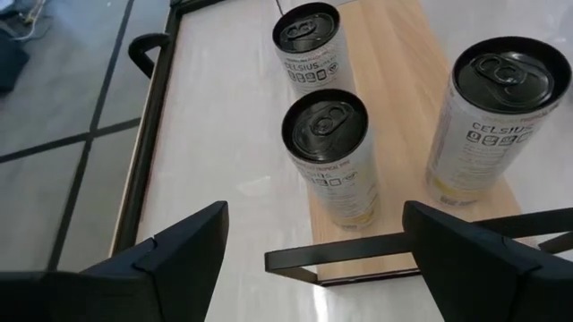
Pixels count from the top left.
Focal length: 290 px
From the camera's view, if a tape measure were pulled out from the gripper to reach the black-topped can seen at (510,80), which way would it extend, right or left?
right
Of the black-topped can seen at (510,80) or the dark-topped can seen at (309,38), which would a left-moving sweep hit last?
the dark-topped can
